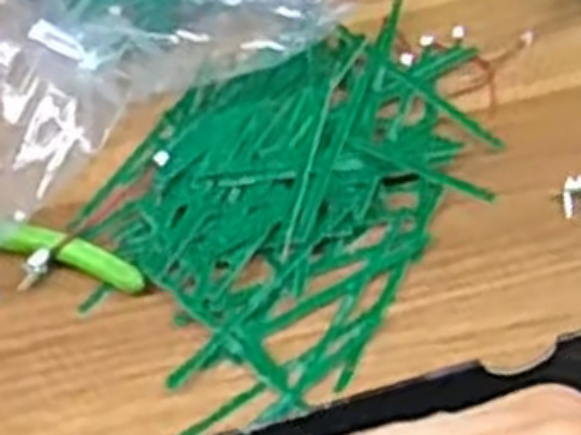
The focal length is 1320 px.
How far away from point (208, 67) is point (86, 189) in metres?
0.065

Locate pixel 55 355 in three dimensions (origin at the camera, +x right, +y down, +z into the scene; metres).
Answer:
(-0.077, 0.045, 0.457)

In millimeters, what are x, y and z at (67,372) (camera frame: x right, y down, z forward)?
(-72, 51, 452)

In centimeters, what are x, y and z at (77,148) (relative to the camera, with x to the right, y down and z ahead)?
(-7.1, -2.4, 46.2)

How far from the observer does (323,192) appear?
1.516 ft

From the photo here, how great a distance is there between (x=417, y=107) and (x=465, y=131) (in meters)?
0.021

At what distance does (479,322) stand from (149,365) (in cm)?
10.9

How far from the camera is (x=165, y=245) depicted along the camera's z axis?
0.464 metres

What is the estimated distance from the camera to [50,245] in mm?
468

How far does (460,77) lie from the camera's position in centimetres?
49.2

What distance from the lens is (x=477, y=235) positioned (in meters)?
0.451

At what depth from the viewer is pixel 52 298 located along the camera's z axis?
46.8 centimetres

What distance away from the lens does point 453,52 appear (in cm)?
50.0

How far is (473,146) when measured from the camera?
0.471m

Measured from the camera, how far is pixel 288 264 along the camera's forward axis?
1.479 feet
